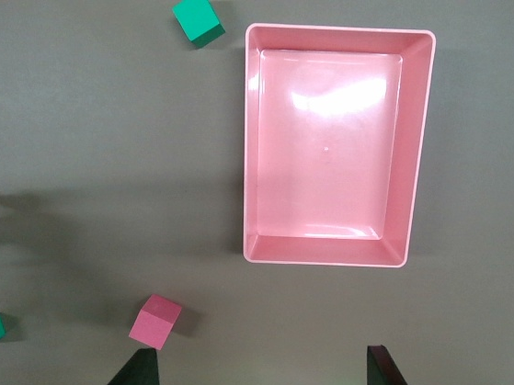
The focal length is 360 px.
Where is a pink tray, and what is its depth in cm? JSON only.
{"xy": [413, 148], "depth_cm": 50.1}
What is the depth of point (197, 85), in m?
0.557
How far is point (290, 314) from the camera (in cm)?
66.4
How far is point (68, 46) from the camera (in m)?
0.543
